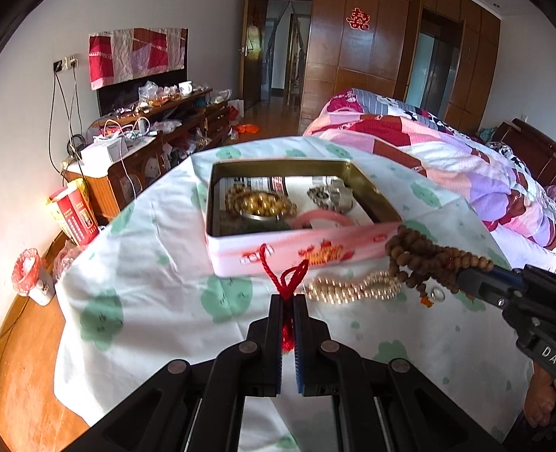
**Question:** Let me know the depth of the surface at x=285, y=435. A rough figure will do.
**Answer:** roughly 98 millimetres

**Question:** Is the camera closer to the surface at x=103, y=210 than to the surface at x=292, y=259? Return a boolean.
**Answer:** false

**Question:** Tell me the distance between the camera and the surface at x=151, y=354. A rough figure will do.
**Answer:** roughly 129 millimetres

